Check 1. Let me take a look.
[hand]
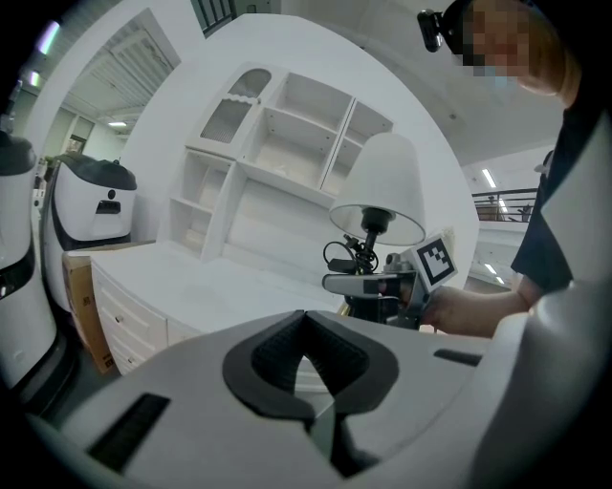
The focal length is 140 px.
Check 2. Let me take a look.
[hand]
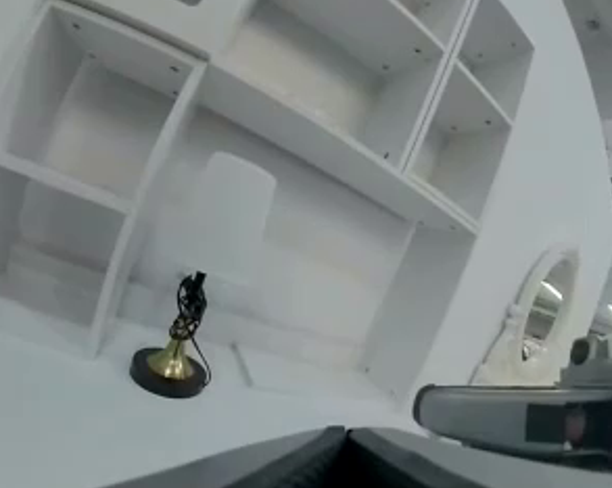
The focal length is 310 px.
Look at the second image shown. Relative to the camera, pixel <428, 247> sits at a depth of 853 millimeters.
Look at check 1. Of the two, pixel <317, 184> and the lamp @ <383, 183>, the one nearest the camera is the lamp @ <383, 183>.
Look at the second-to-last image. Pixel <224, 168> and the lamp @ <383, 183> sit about 816 millimeters from each other.
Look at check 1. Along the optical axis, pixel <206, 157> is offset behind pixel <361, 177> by 360 millimeters.
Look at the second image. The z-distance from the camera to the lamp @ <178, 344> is 497 millimeters.
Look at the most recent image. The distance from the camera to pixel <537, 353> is 1316 millimeters.
